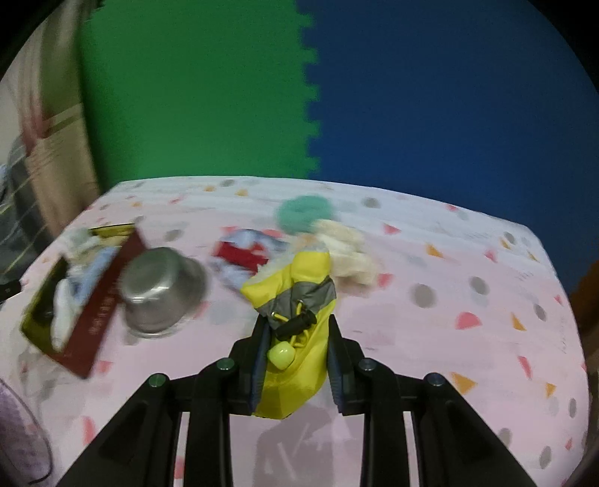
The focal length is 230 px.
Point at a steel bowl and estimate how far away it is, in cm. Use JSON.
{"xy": [161, 289], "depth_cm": 21.1}
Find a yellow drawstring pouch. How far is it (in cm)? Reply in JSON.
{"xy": [296, 322], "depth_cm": 9.8}
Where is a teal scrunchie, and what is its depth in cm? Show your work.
Pixel: (305, 214)
Endpoints: (276, 223), (331, 204)
Size in the image = √((331 - 276)² + (223 - 204)²) = 58 px
Real size ≈ 8.6 cm
Depth = focal length × real size / size in the image = 230 × 8.6 / 58 = 34.1 cm
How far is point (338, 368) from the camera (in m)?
0.08
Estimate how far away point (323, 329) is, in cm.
10.3
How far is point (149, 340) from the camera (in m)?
0.20
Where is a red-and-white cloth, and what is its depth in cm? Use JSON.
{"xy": [240, 255], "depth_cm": 25.6}
